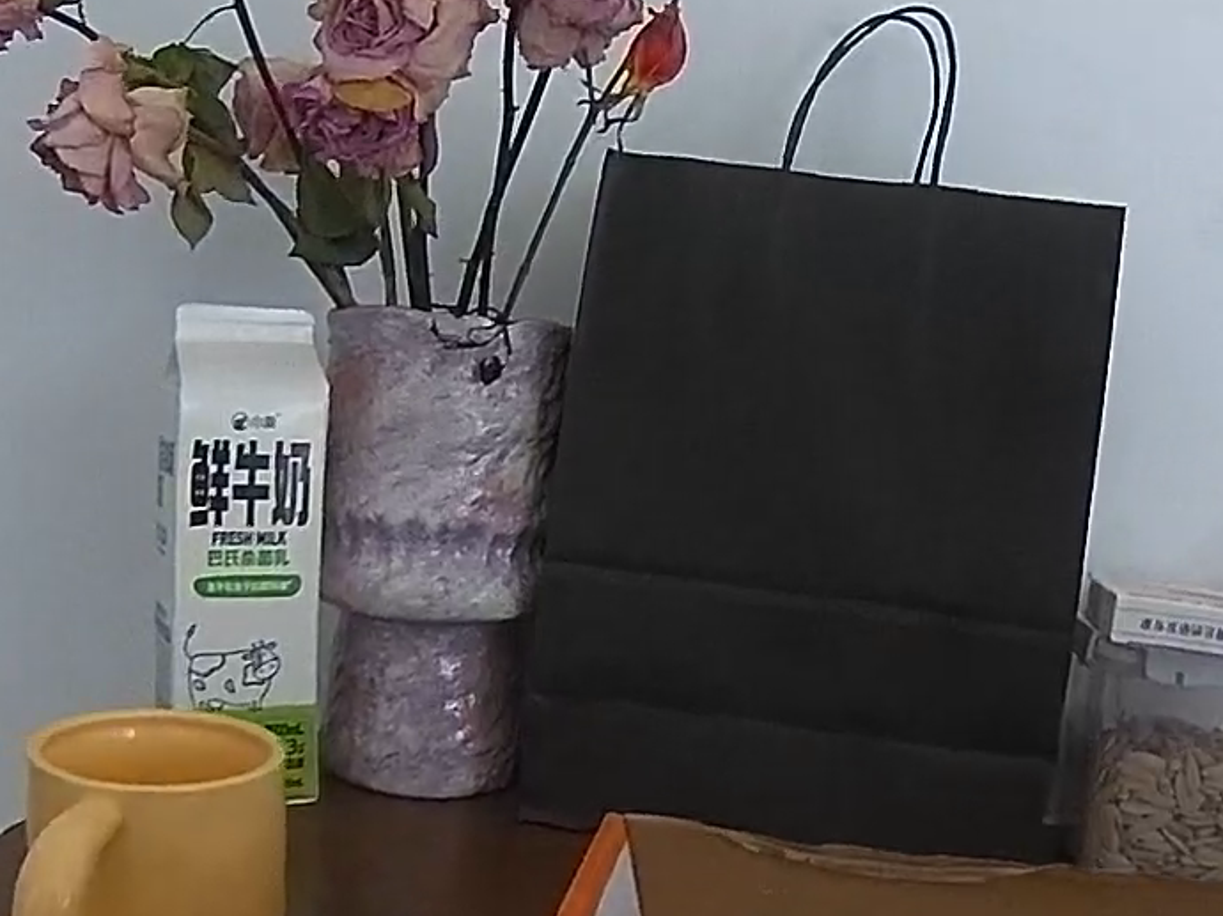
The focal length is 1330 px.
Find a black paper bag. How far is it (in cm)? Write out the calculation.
Position in the image: (816, 498)
Opposite edges: (545, 483), (1085, 539)
Size in the image = √((1085 - 545)² + (539 - 483)²) = 543 px
Physical size ≈ 25.6 cm
Distance = focal length × physical size / size in the image = 1330 × 25.6 / 543 = 62.7 cm
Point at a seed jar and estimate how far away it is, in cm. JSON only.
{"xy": [1177, 792], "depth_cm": 62.0}
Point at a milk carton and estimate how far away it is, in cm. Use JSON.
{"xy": [245, 548], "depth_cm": 56.7}
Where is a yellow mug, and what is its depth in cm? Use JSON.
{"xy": [153, 876], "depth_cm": 38.3}
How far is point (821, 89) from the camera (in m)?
0.68
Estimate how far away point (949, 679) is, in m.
0.62
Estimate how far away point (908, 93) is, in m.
0.68
